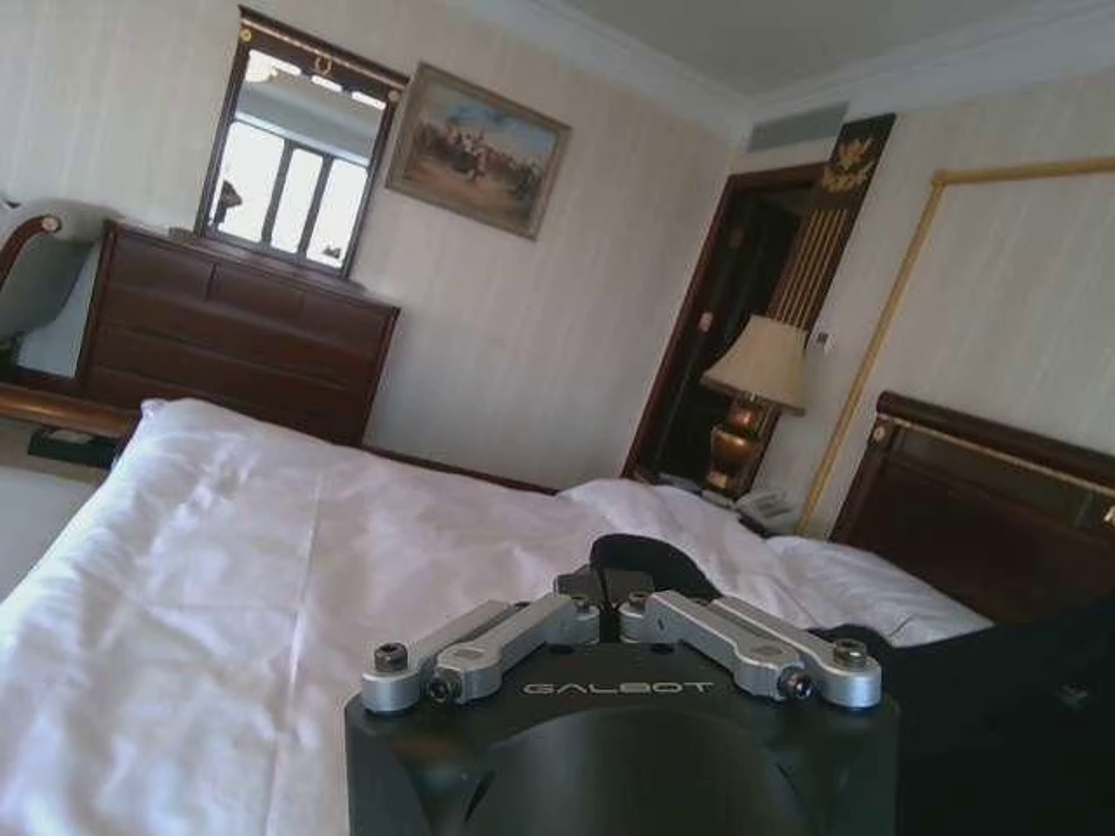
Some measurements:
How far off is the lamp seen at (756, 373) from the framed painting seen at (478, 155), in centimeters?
177.0 cm
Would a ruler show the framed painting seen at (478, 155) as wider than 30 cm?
Yes
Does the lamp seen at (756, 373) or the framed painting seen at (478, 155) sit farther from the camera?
The framed painting
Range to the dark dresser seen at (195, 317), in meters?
2.746 m
